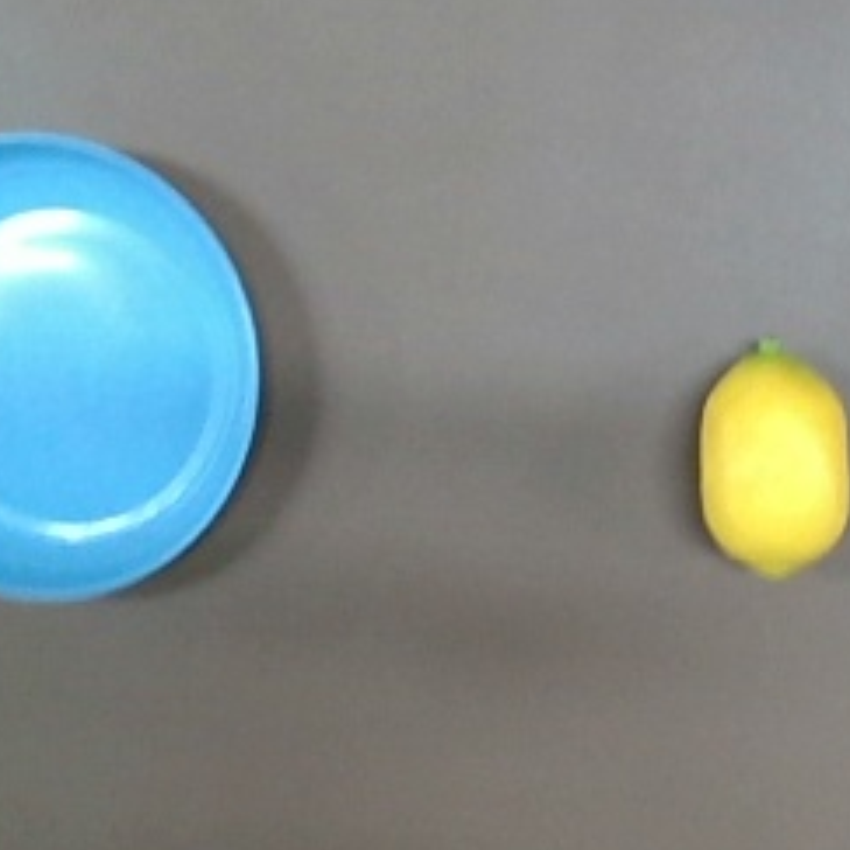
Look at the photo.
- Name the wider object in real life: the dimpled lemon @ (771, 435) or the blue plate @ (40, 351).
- The blue plate
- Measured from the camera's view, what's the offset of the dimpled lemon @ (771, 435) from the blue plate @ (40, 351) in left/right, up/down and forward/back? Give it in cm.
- Right 30.9 cm, down 3.6 cm and back 8.2 cm
